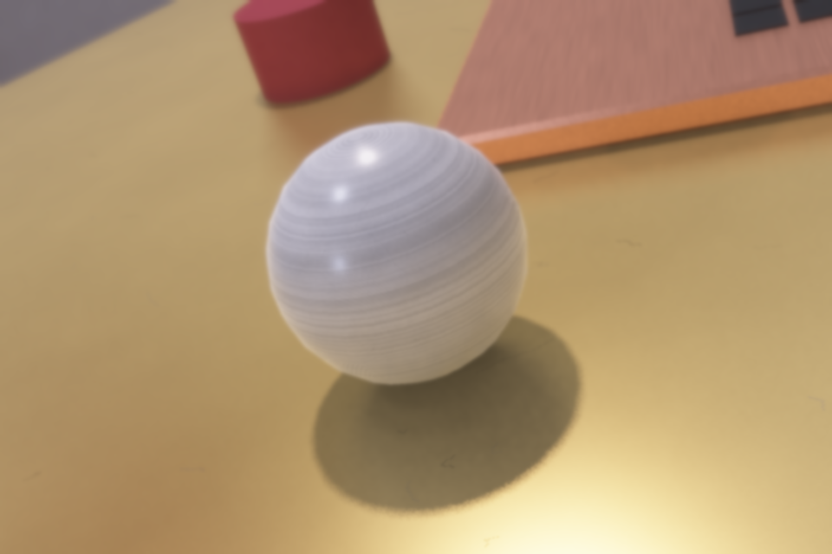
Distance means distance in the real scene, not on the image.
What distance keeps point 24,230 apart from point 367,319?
0.243 metres

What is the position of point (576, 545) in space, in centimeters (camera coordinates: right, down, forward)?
(2.8, 4.6, 17.7)

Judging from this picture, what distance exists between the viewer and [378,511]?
200mm

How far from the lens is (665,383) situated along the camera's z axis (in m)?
0.207

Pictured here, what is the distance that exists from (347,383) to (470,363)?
30 mm

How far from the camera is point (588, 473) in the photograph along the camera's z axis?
19.1cm

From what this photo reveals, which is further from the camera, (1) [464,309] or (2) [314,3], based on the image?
(2) [314,3]

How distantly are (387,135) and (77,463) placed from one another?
11.0 centimetres

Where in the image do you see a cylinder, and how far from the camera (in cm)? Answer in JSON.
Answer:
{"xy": [310, 45], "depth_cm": 42.2}

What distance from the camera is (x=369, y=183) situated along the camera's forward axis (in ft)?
0.661

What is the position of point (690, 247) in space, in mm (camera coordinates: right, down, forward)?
(66, -7, 248)

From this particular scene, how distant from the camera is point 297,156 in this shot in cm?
38.0

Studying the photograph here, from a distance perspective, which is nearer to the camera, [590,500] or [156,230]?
[590,500]

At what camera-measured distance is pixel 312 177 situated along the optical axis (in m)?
0.209

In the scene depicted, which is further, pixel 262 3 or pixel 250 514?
pixel 262 3

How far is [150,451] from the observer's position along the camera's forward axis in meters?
0.241

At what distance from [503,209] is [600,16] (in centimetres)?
19.1

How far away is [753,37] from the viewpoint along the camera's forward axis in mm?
316
